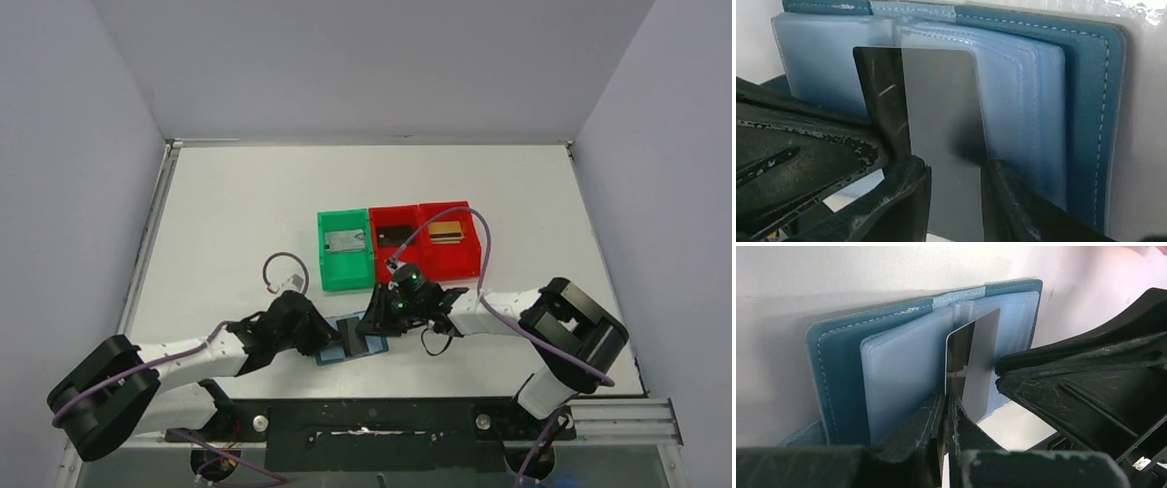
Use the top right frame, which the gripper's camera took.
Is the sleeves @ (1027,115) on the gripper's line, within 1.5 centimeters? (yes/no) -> no
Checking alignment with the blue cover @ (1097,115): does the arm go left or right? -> right
